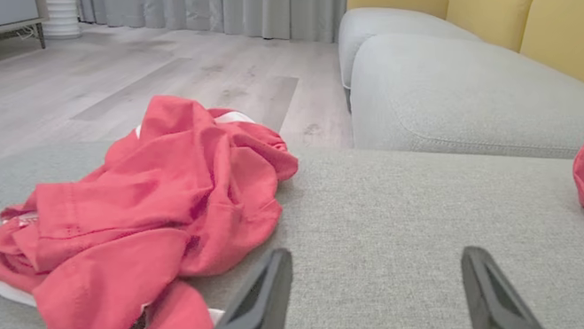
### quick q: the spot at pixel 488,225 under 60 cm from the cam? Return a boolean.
True

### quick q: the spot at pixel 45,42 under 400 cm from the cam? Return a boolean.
True

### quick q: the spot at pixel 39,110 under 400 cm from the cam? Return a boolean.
True

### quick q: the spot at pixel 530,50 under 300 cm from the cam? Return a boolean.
True

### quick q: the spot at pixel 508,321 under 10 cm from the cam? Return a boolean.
True

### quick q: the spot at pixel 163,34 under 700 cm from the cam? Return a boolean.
True

